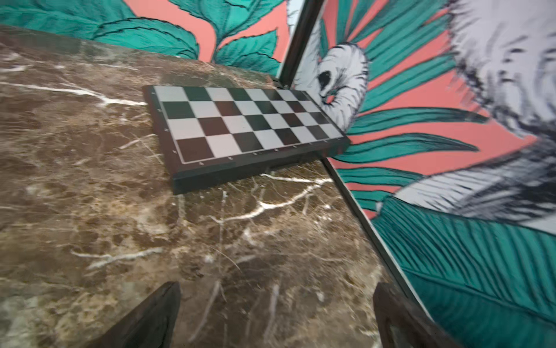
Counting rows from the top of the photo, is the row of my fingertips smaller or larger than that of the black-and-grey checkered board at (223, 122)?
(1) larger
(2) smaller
1
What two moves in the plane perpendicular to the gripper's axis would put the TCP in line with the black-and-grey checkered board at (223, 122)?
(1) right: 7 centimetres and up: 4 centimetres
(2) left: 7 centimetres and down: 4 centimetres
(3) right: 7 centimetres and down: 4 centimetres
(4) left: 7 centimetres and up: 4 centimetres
4
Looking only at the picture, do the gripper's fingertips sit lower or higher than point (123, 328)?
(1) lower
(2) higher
2
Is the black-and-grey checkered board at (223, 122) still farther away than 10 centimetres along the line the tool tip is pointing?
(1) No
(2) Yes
2
